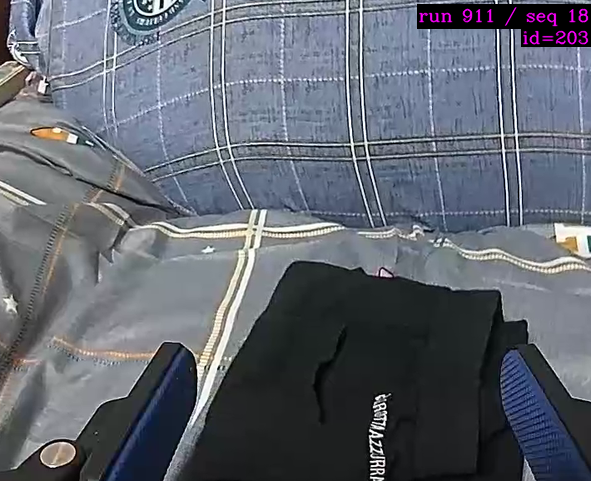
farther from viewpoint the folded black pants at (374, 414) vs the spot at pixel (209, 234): The spot at pixel (209, 234)
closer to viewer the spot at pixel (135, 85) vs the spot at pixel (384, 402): The spot at pixel (384, 402)
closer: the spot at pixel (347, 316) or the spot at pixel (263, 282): The spot at pixel (347, 316)
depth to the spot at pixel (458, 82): 19.0 in
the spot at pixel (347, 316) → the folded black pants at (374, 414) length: 3.1 in
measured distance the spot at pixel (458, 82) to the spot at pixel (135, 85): 14.9 in
